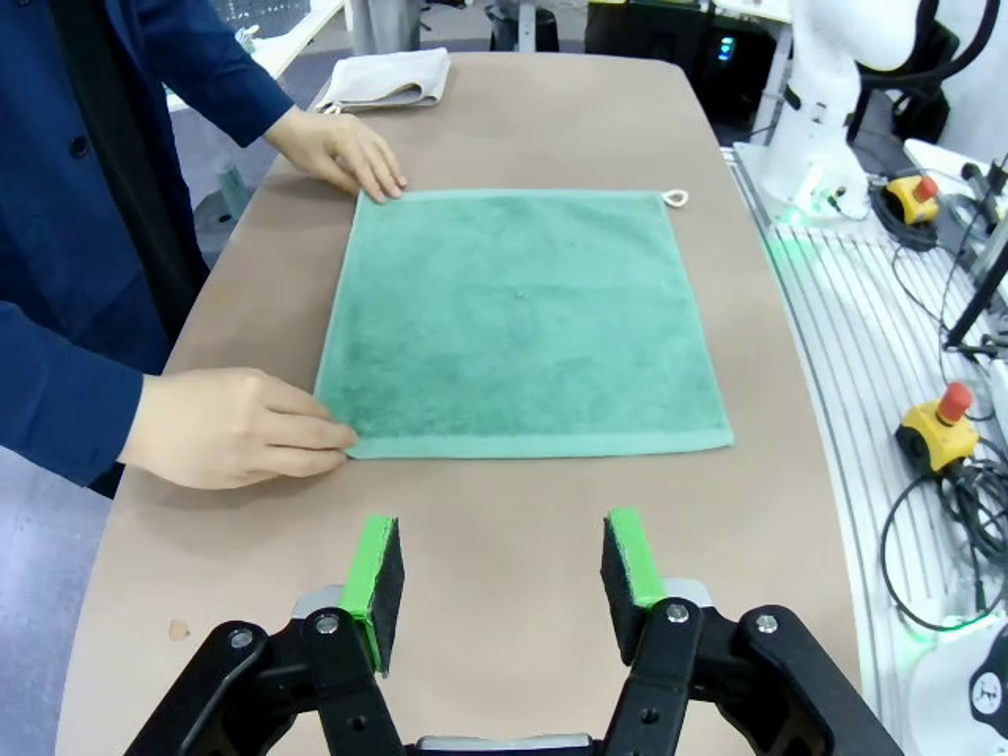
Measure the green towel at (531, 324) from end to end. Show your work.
Physical size ≈ 34.1 cm
Opposite edges: (329, 324), (700, 324)
Apparent size = 700 − 329 = 371 px
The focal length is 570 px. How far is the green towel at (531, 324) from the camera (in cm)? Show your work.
Distance from the camera = focal length × physical size / apparent size = 570 × 34.1 / 371 = 52.4 cm
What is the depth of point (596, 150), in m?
0.675
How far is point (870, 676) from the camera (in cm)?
43.3
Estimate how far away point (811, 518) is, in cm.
39.1
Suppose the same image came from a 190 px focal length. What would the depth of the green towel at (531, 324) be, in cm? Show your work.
Distance from the camera = focal length × physical size / apparent size = 190 × 34.1 / 371 = 17.5 cm
